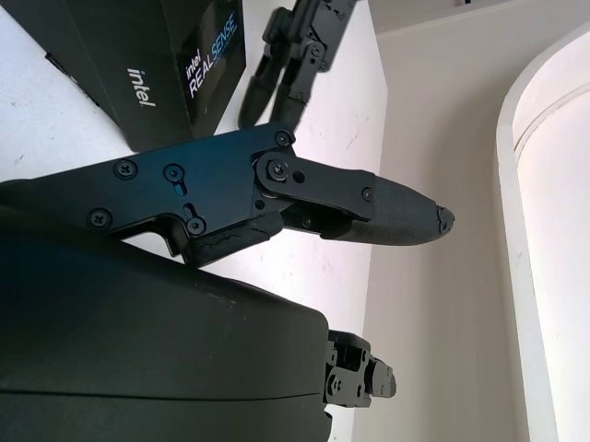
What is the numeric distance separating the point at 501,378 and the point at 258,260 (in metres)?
0.497

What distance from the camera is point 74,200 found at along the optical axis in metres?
0.066

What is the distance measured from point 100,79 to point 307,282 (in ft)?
1.037

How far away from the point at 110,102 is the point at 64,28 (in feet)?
0.117

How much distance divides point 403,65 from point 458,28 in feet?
0.613

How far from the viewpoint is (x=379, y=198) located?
99 mm

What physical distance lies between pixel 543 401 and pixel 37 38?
0.614 meters

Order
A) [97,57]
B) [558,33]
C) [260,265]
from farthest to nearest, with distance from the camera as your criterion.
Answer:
[558,33]
[260,265]
[97,57]

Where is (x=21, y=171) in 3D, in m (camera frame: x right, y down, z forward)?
(-0.116, -0.021, 0.148)

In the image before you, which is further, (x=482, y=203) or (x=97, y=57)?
(x=482, y=203)

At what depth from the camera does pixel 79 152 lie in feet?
0.554

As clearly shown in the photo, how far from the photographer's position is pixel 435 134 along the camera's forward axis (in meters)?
0.862

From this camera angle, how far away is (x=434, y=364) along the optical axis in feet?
2.071

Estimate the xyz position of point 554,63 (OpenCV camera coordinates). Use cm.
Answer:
(52.2, -32.7, 74.4)

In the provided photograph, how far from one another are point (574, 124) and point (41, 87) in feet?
3.079

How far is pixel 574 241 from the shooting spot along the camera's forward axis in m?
0.659

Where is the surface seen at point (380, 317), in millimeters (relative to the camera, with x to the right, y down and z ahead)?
(150, 185, 699)

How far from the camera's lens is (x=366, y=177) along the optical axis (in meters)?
0.098

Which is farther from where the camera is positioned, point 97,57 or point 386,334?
point 386,334

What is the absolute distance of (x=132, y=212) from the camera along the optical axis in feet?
0.230

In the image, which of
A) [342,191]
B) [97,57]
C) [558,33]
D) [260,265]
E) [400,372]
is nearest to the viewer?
[342,191]

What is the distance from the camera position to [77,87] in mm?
168

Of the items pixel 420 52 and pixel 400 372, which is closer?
pixel 400 372
